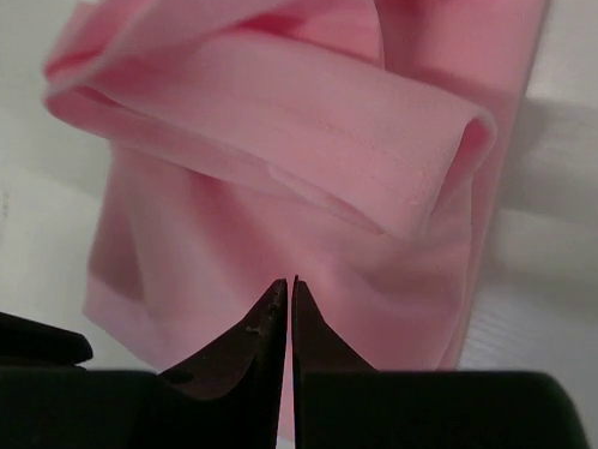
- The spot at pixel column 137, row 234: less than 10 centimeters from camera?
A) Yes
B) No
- B)
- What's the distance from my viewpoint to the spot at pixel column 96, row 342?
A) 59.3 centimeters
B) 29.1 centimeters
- B)
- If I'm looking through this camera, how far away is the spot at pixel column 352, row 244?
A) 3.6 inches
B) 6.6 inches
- B)
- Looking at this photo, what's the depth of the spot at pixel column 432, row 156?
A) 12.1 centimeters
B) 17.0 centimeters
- A)
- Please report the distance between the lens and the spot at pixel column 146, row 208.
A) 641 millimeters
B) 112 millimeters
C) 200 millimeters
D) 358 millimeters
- C)
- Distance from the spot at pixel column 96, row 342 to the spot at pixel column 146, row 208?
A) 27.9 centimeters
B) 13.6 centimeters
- B)
